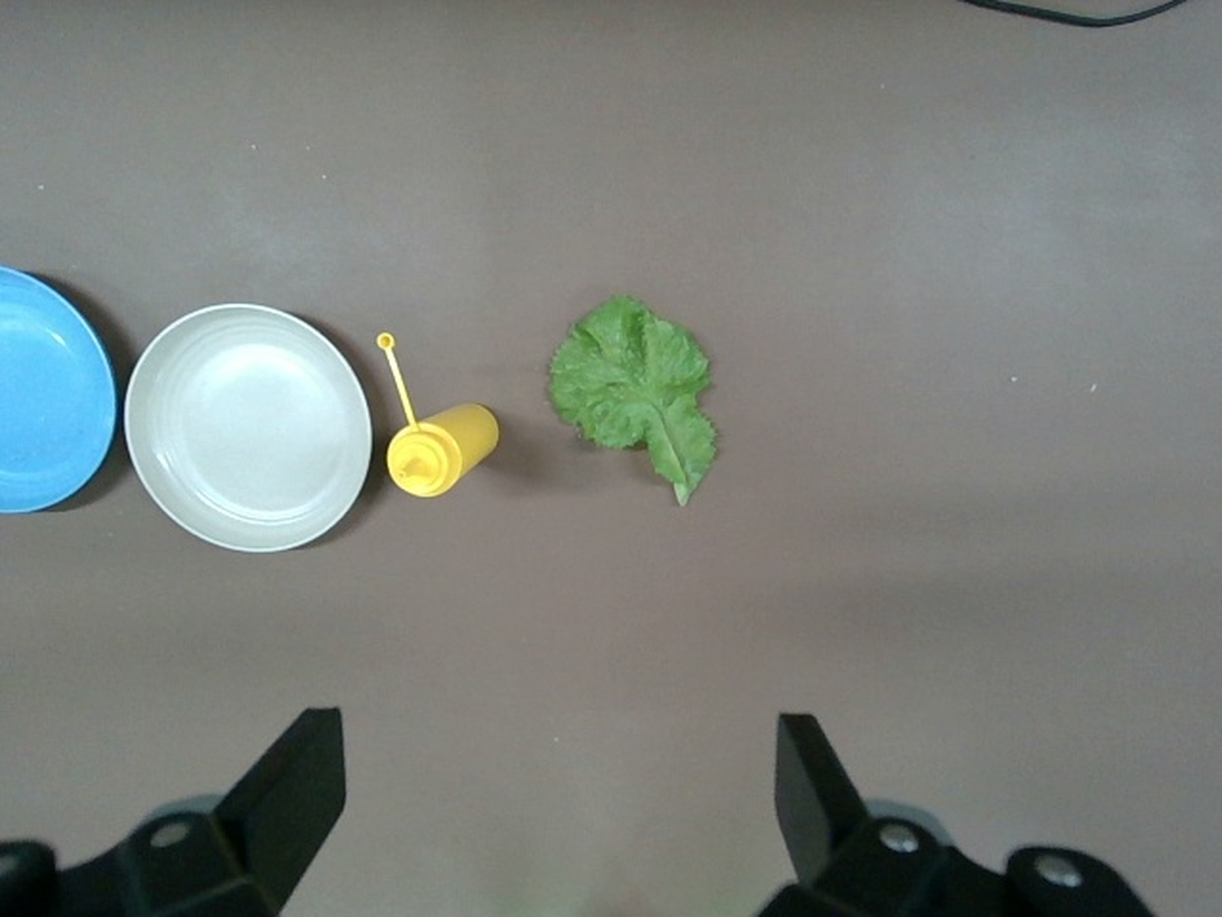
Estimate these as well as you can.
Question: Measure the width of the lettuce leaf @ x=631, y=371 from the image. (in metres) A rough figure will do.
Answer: Close to 0.14 m.

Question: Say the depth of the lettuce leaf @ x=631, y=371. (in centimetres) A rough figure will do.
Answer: 58 cm from the camera.

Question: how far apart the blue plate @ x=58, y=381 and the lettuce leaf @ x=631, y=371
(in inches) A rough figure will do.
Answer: My estimate is 18 in.

